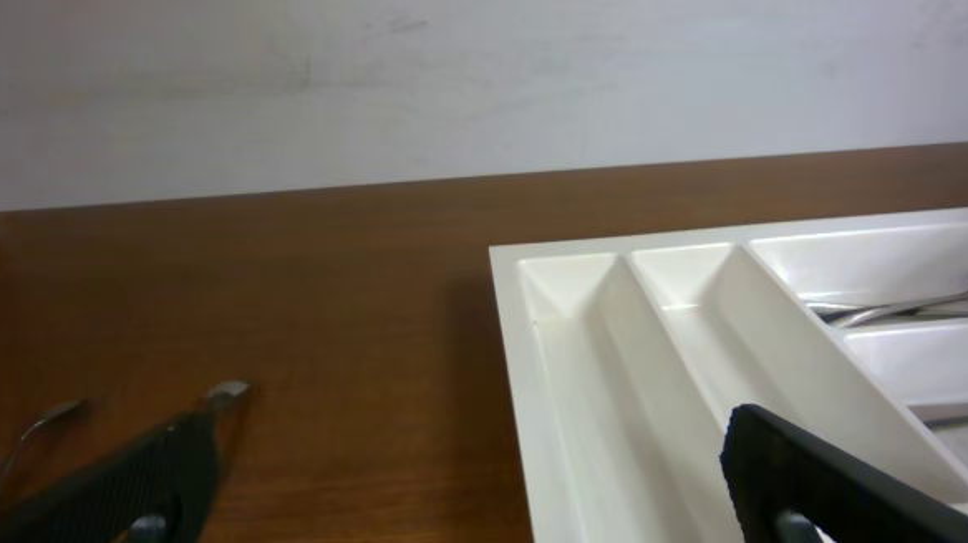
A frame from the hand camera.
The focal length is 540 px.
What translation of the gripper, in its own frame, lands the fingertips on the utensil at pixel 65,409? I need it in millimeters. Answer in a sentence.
The hand-frame displacement from the fingertips to the utensil at pixel 65,409 is 261 millimeters to the left, 172 millimeters down and 188 millimeters forward.
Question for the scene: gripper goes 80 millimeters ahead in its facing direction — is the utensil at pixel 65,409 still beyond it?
Yes
